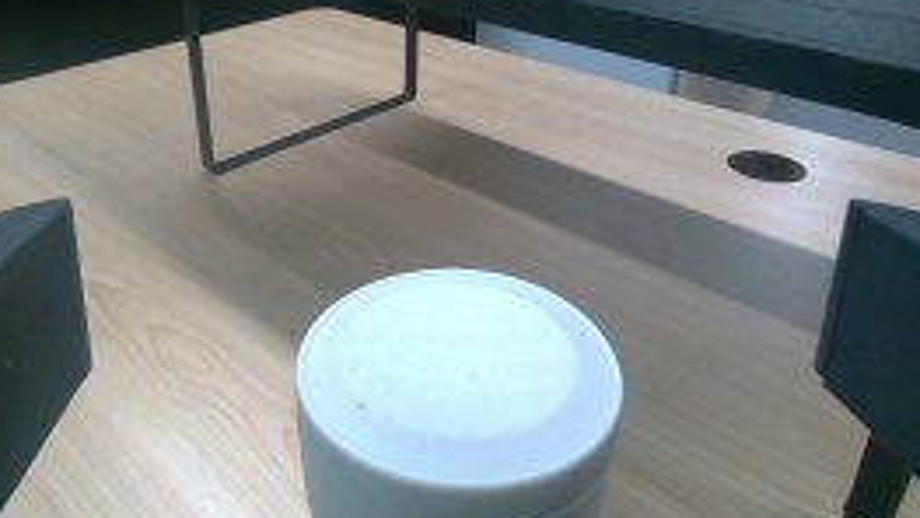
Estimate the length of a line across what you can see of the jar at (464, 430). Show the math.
Physical size ~ 5.0 cm
Endpoints: (299, 430), (613, 430)
Apparent size = 613 - 299 = 314 px
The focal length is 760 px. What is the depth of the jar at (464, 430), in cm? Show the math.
Distance from the camera = focal length * physical size / apparent size = 760 * 5.0 / 314 = 12.1 cm
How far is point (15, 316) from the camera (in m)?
0.07
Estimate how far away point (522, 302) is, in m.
0.15
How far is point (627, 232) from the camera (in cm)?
48.0
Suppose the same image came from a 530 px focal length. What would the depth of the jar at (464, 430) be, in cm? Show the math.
Distance from the camera = focal length * physical size / apparent size = 530 * 5.0 / 314 = 8.4 cm
